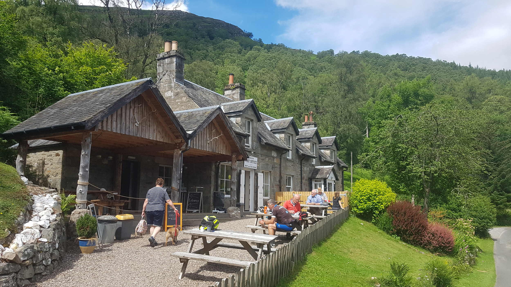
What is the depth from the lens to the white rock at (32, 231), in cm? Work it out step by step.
Edge pixels: (20, 232), (40, 232)
Real span across the line of sight: about 35.2 cm
Span in the image = 40 - 20 = 20 px
Focal length: about 350 px
Distance from the camera = focal length * real span / span in the image = 350 * 35.2 / 20 = 616.0 cm
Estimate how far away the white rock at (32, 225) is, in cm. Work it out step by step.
Edge pixels: (22, 226), (39, 226)
Real span across the line of sight: about 31.4 cm
Span in the image = 39 - 22 = 17 px
Distance from the camera = focal length * real span / span in the image = 350 * 31.4 / 17 = 646.5 cm
